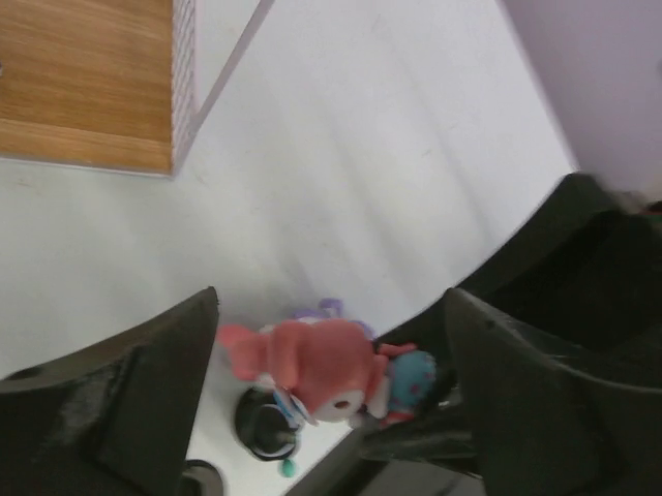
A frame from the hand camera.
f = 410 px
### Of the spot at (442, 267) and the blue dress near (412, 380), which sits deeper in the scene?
spot at (442, 267)

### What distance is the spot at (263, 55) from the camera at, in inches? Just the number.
13.1

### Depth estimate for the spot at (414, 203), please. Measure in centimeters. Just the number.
39.2

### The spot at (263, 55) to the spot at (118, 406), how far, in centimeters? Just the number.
31.9

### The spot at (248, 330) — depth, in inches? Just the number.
10.3

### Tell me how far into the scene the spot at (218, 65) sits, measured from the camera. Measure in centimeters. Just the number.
31.1

